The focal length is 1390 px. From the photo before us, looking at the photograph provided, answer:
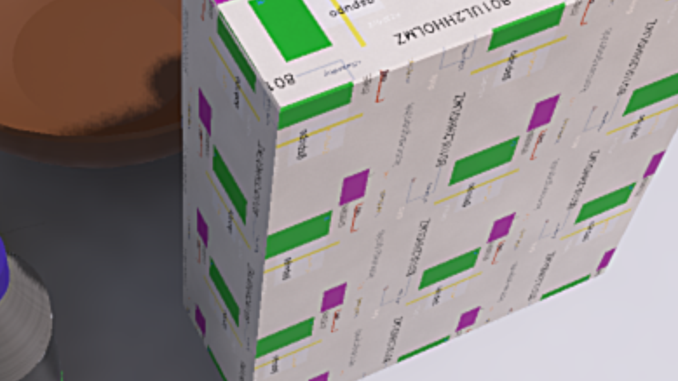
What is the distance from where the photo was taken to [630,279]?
1.944 feet

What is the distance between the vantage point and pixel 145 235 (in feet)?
1.908

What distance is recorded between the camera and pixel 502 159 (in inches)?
18.01

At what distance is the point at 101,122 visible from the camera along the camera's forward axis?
1.993 ft

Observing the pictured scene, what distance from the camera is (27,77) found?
0.617 meters

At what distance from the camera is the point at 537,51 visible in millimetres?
412

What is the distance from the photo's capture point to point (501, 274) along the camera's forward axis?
537 mm

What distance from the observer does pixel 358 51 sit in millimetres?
382
